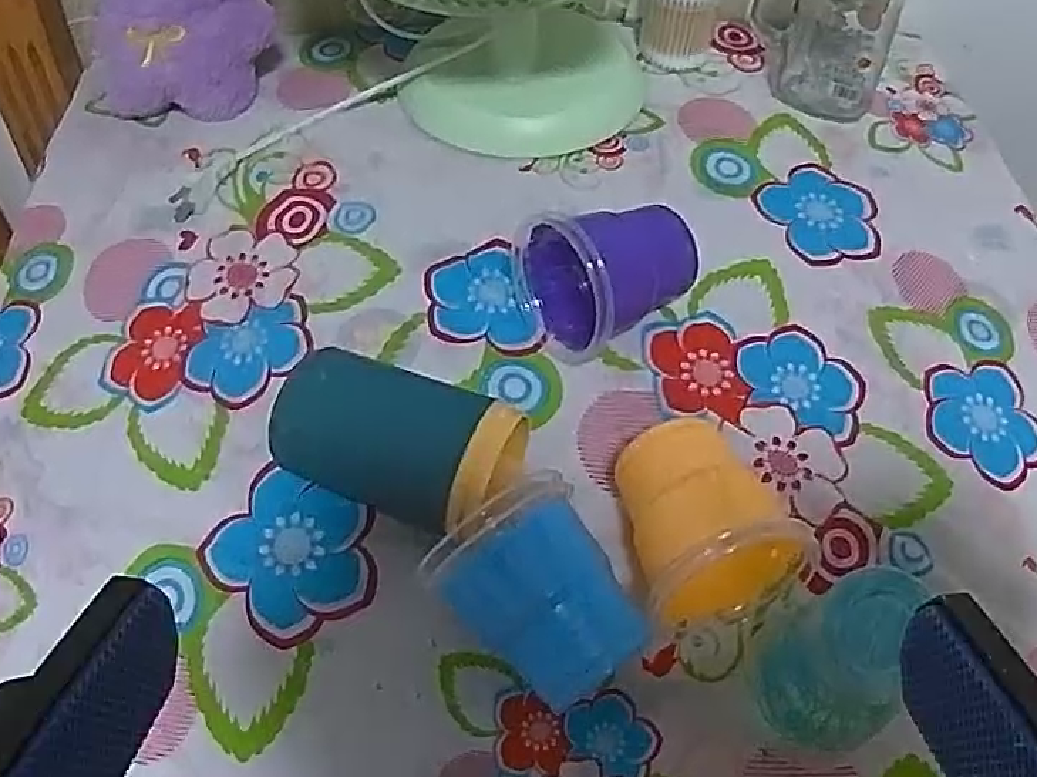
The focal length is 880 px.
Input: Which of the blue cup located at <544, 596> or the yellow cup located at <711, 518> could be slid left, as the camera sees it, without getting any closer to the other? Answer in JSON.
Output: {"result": "the blue cup"}
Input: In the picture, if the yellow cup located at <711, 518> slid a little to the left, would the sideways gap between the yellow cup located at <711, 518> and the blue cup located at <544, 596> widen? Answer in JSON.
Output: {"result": "no"}
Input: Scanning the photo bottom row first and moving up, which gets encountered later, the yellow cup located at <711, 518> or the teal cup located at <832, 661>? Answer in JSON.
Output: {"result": "the yellow cup"}
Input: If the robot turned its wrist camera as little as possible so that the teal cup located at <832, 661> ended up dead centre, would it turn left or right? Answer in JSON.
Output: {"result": "right"}
